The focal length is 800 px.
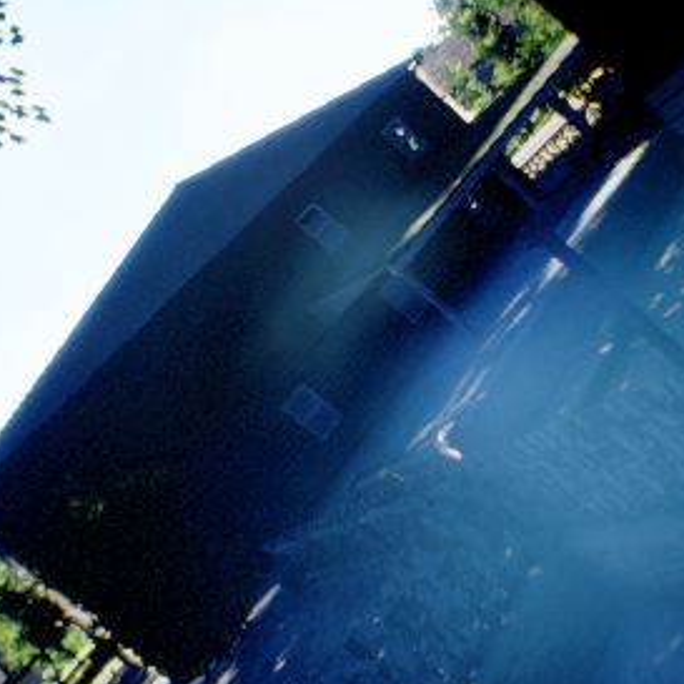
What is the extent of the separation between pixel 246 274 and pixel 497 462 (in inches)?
690

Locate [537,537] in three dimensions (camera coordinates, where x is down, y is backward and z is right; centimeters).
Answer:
(203, -829, 206)

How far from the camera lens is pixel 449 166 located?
2498 centimetres

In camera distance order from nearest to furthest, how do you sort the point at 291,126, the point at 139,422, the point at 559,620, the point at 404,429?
1. the point at 559,620
2. the point at 404,429
3. the point at 139,422
4. the point at 291,126

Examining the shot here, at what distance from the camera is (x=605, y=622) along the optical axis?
8110mm

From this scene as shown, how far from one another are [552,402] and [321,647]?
578cm

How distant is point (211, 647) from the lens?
16.9 meters

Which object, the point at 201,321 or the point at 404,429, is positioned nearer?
the point at 404,429

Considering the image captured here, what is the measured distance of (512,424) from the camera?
14.3m

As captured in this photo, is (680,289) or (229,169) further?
(229,169)

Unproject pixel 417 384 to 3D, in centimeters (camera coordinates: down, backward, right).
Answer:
(122, -2346, 227)

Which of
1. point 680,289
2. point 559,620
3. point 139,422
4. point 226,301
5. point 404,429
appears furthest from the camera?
point 226,301

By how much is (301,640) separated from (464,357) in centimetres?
852

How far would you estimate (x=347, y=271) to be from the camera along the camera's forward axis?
24104 millimetres

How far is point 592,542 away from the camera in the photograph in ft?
25.0

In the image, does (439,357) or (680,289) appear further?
(439,357)

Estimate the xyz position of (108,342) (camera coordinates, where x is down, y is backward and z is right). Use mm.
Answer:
(-47, -22764, -6276)

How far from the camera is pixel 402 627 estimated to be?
7.57m

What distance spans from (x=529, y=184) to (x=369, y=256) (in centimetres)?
937

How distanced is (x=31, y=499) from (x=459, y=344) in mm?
11641

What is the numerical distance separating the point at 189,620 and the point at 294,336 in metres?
9.79

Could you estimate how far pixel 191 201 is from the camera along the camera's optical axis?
24.8 meters

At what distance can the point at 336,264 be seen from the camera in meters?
25.7
